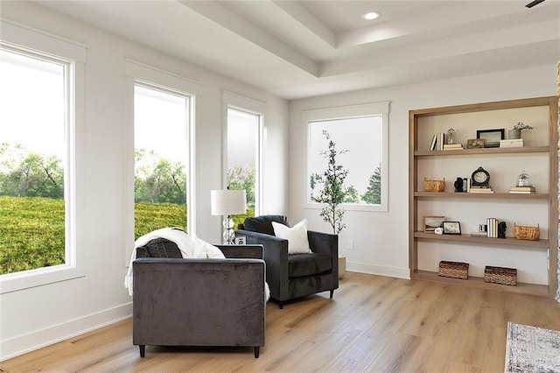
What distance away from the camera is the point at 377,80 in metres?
4.65

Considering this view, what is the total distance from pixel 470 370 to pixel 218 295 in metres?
1.71

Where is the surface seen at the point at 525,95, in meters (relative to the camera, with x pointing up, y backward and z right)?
(0.99, -4.18, 2.70)

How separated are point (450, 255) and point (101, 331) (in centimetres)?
400

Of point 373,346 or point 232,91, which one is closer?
point 373,346

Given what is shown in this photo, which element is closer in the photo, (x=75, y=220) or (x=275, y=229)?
(x=75, y=220)

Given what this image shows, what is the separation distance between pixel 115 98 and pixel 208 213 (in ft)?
5.09

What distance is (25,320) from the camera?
8.87ft

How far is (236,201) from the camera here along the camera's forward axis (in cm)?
366

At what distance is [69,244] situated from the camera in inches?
119

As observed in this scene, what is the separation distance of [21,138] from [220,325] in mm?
2027

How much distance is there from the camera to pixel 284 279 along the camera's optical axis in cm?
364

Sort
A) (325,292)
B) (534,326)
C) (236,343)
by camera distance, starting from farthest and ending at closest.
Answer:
(325,292) > (534,326) > (236,343)

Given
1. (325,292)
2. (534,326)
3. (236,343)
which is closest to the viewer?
(236,343)

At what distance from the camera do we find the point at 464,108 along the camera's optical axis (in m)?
4.53

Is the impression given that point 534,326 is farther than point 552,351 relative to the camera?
Yes

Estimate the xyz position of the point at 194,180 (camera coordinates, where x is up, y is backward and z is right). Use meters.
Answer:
(0.06, -4.08, -0.92)

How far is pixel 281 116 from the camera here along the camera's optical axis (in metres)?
5.61

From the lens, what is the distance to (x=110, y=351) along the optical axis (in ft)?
8.97

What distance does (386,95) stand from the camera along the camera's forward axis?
4996 mm

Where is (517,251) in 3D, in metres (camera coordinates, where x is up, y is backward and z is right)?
(-0.75, -4.40, 2.75)

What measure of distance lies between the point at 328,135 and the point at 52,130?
3570 mm

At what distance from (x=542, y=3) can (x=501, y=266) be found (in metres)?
2.85
